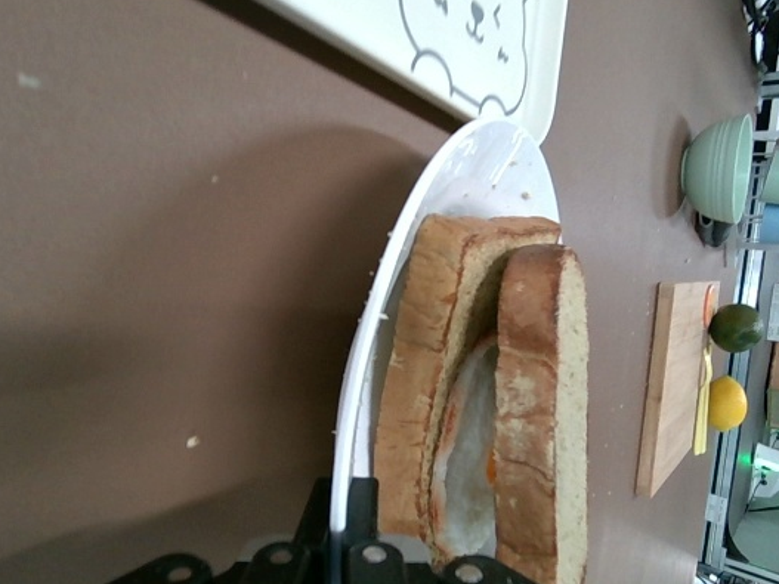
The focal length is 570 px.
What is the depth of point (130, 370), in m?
0.148
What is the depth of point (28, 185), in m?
0.124
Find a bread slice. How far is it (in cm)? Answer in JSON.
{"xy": [540, 442], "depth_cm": 16.4}
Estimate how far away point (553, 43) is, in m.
0.306
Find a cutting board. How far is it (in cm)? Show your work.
Position in the image: (680, 336)
Opposite edges: (667, 476), (688, 283)
Size in the image = √((688 - 667)² + (476 - 283)²) = 194 px
Actual size ≈ 23.5 cm
Distance = focal length × actual size / size in the image = 570 × 23.5 / 194 = 69.0 cm
